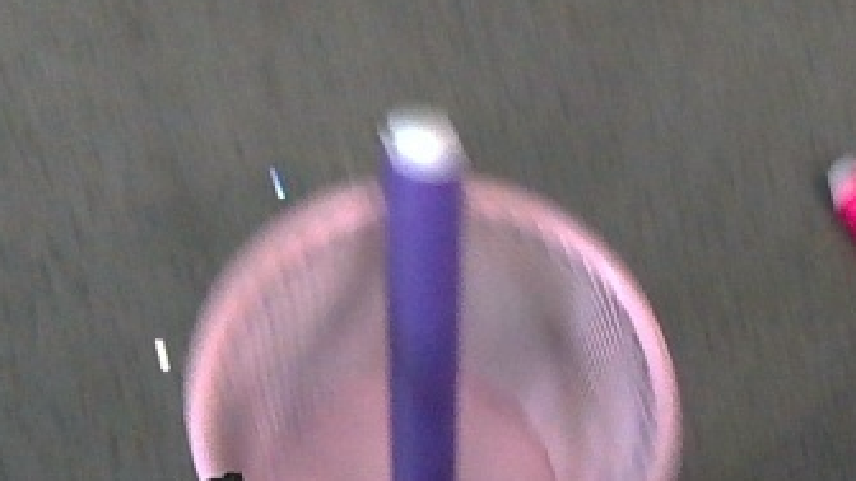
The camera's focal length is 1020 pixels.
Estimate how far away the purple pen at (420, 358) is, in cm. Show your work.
Real span ≈ 1.3 cm
Opposite edges: (391, 358), (457, 358)
Apparent span = 457 - 391 = 66 px
Distance = focal length * real span / apparent span = 1020 * 1.3 / 66 = 20.1 cm
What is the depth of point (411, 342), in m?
0.20
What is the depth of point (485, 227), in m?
0.21
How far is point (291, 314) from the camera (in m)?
0.21
